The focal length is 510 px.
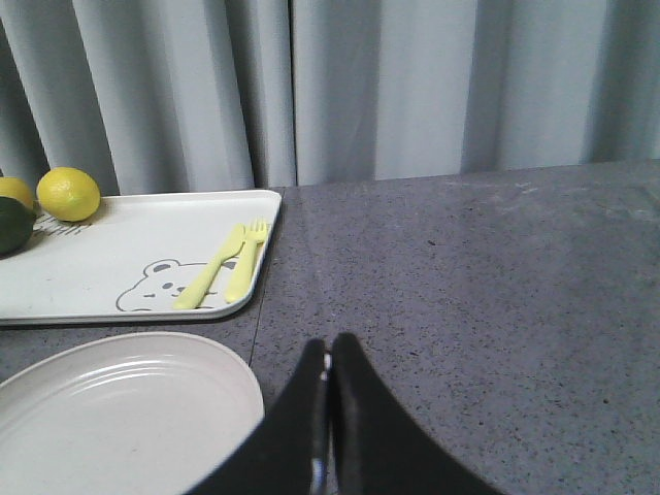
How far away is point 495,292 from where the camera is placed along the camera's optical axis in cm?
44.6

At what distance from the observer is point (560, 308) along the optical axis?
1.378 feet

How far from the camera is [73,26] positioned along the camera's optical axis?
0.656 meters

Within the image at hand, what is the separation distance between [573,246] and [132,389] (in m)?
0.421

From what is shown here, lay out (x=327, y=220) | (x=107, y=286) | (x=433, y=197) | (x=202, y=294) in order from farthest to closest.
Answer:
(x=433, y=197), (x=327, y=220), (x=107, y=286), (x=202, y=294)

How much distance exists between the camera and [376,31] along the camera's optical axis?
0.636 meters

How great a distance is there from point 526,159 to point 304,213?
33.2cm

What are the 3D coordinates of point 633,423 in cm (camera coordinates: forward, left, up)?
(31.3, -18.7, -11.5)

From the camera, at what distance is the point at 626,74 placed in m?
0.669

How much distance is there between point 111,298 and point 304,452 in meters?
0.448

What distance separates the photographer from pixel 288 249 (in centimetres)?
54.2

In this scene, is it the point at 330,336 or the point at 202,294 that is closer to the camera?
the point at 330,336

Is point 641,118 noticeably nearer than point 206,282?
No

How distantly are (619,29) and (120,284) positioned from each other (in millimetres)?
655

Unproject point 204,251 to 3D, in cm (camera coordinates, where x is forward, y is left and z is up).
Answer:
(54.2, 13.0, -1.7)

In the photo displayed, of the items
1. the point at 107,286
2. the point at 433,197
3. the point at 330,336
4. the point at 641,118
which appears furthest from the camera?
the point at 641,118

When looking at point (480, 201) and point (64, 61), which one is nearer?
point (480, 201)

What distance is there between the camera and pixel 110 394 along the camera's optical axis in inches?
14.25

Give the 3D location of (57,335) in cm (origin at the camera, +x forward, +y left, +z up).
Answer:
(43.4, 22.8, -8.5)

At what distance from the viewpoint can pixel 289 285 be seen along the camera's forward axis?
0.477 metres

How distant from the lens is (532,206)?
0.597m

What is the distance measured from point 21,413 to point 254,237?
0.880 feet

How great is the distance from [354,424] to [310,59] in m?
0.602
